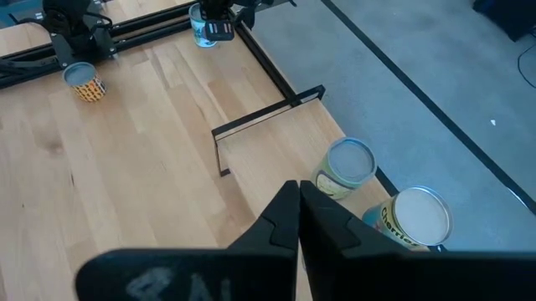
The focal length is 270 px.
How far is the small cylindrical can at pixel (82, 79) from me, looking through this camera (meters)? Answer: The small cylindrical can at pixel (82, 79) sits about 0.573 m away.
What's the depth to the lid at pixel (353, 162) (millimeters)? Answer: 345 mm, roughly.
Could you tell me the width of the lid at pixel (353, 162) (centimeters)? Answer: Maybe 6.1 cm.
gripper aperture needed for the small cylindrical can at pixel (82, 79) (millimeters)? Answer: The small cylindrical can at pixel (82, 79): about 60 mm.
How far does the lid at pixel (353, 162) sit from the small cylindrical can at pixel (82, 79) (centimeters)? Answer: roughly 57.6 cm
